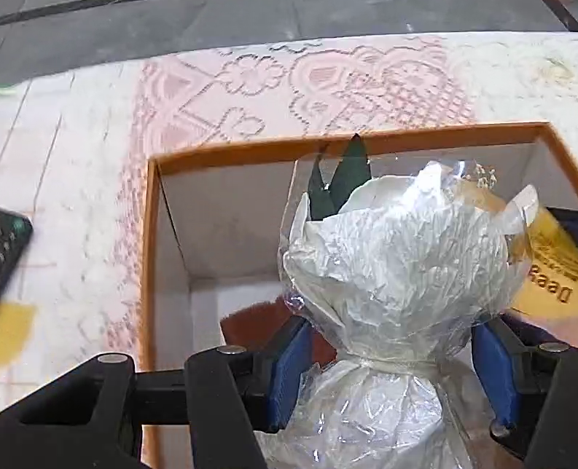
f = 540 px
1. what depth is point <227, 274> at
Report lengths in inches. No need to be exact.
12 inches
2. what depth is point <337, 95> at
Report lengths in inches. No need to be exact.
17 inches
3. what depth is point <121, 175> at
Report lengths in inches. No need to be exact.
15 inches
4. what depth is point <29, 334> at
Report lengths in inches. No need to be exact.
12 inches
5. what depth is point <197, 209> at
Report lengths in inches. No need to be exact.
11 inches
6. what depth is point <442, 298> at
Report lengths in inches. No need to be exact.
5 inches
